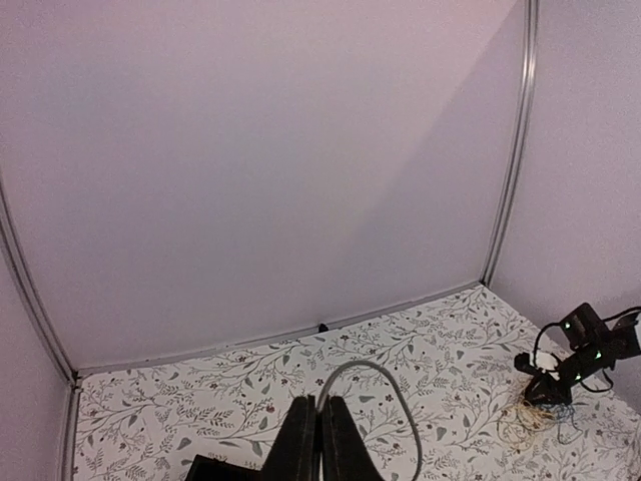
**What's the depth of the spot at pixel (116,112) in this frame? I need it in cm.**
About 46.2 cm from the camera.

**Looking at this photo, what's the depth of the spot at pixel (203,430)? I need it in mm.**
About 522 mm.

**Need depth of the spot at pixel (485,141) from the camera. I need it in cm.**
About 77.8 cm from the camera.

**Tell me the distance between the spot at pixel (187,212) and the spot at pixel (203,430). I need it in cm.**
That's roughly 39.5 cm.

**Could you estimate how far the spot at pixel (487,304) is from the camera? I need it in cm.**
It's 87.8 cm away.

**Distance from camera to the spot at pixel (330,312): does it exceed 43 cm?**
Yes

